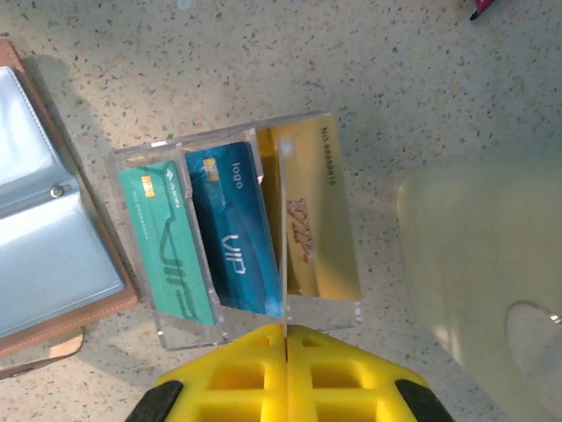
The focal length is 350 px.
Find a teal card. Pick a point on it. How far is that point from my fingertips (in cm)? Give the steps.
Where the fingertips would meet: at (287, 342), depth ≈ 9.3 cm
Teal card: at (151, 186), depth ≈ 17.3 cm
Ahead = object depth - fingertip depth = 17.3 - 9.3 = 8.0 cm
Right of the fingertips ≈ -6.7 cm
Down from the fingertips ≈ -4.9 cm
Straight-line distance = √(ahead² + right² + down²) = √(8.0² + (-6.7)² + (-4.9)²) = 11.5 cm
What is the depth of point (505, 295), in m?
0.136
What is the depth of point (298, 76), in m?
0.201
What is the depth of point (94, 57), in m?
0.187
